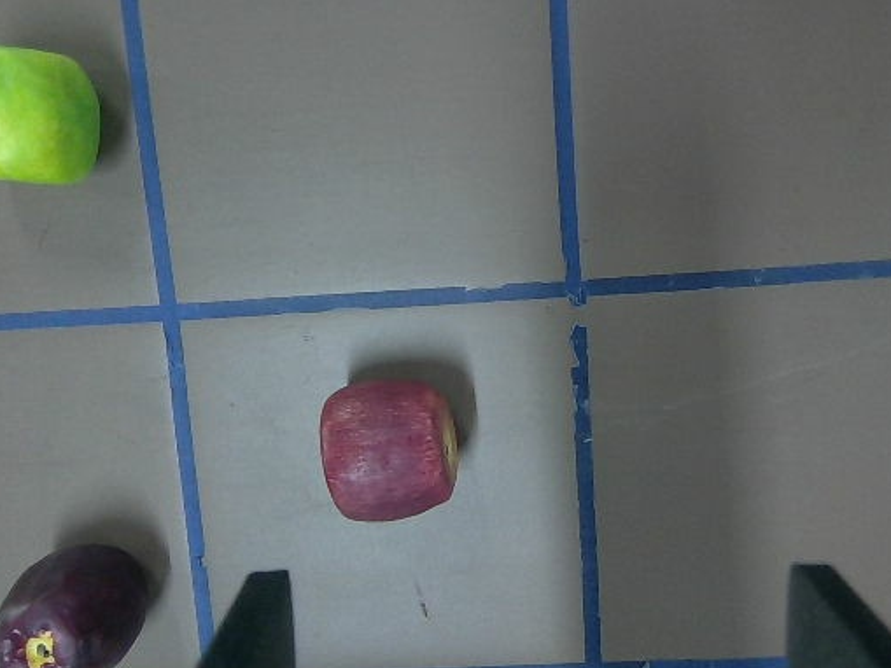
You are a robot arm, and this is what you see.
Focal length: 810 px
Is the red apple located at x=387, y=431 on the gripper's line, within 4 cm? nope
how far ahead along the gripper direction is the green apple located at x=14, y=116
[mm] 259 mm
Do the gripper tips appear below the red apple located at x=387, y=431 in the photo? yep
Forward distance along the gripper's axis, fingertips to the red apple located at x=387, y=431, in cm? 25.8 cm
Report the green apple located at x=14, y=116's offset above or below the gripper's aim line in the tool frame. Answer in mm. up by 118 mm
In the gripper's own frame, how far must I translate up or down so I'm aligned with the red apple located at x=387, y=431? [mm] down by 44 mm
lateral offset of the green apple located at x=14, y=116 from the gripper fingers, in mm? left by 244 mm
